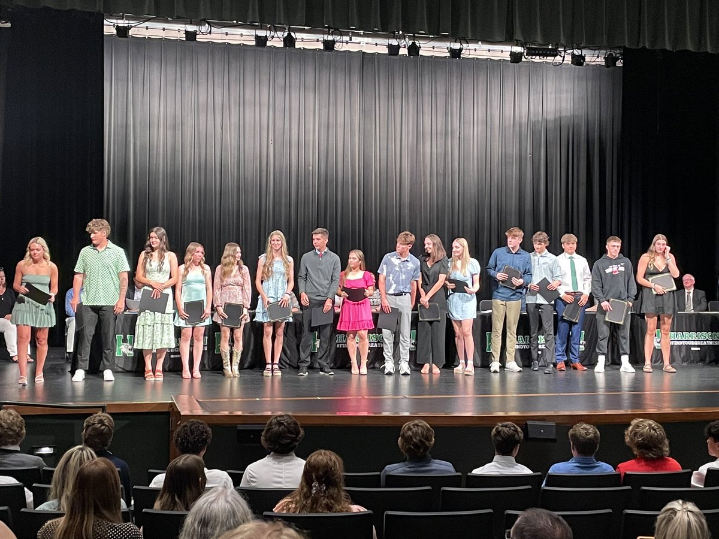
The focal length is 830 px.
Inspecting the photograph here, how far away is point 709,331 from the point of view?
11.2m

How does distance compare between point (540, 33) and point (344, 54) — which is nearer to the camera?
point (540, 33)

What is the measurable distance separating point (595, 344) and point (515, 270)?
1.98 meters

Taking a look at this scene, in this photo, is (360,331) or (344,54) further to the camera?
(344,54)

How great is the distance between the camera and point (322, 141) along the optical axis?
12.2m

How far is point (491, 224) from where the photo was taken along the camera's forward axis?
498 inches

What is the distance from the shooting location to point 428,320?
9586 mm

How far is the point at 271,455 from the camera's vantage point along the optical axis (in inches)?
167

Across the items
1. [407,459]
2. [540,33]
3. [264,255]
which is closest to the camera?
[407,459]

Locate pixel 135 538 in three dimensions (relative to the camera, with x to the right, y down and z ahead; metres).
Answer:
(-0.75, 0.90, 2.77)

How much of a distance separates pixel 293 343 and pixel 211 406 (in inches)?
142

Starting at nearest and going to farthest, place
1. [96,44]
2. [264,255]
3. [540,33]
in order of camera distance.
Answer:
[540,33] → [264,255] → [96,44]

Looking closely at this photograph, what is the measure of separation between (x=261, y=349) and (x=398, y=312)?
183 centimetres

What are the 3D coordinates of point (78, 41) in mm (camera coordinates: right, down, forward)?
(-3683, -2993, 10852)

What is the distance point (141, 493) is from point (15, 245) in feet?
28.4

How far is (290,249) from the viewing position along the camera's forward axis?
12.0 m

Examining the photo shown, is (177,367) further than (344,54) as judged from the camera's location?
No

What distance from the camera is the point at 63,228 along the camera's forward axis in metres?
11.4

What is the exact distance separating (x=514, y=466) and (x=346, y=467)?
1857 millimetres

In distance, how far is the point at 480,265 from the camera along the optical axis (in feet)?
41.2

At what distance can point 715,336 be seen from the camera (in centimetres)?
1122

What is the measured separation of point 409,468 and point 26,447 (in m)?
2.95

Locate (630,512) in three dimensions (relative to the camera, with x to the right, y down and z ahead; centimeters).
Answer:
(109, 98, 334)
